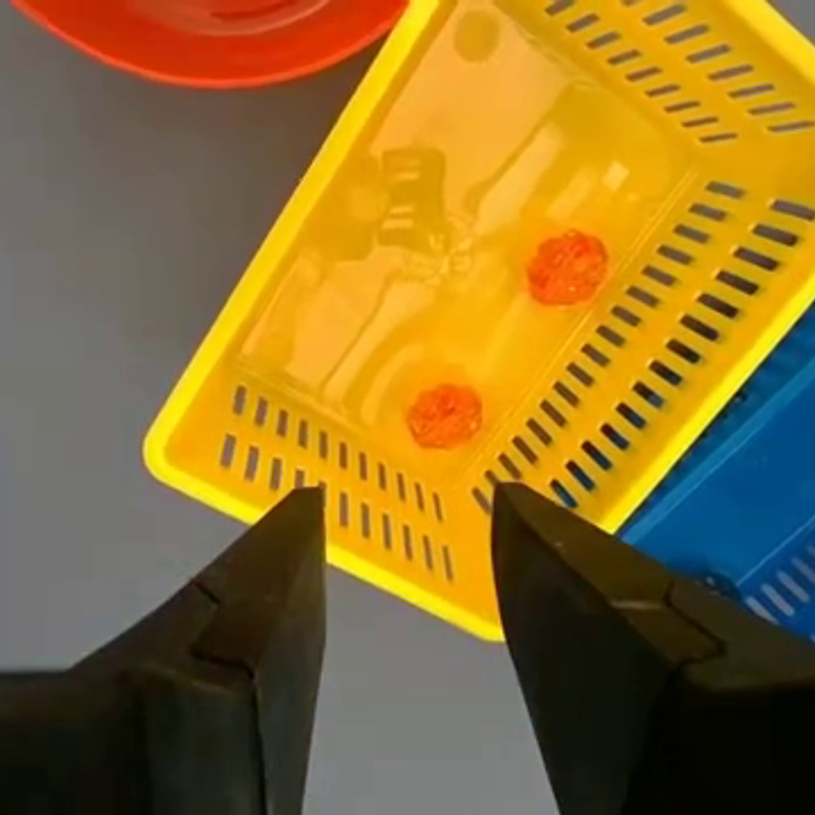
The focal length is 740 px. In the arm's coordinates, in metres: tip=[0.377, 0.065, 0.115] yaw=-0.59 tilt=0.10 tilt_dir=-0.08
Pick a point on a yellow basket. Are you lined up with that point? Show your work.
Yellow basket: pixel (361, 270)
Spot straight below the gripper: (335, 352)
Offset right in the picture ~ 0.007 m
Offset up in the picture ~ 0.024 m
Picture right, in the arm's axes = (cos(yaw), sin(yaw)) = (cos(-0.59), sin(-0.59)) = (0.831, -0.556)
Picture up, in the arm's axes = (-sin(yaw), cos(yaw)) = (0.556, 0.831)
Move = offset right * picture right + offset up * picture up = 0.007 * (0.831, -0.556) + 0.024 * (0.556, 0.831) = (0.019, 0.016) m
Target = tip + move = (0.377, 0.065) + (0.019, 0.016) = (0.396, 0.081) m
Length of the move = sqrt(0.019**2 + 0.016**2) = 0.025 m
Lined up (within 0.02 m)? 0.025 >= 0.02, so no
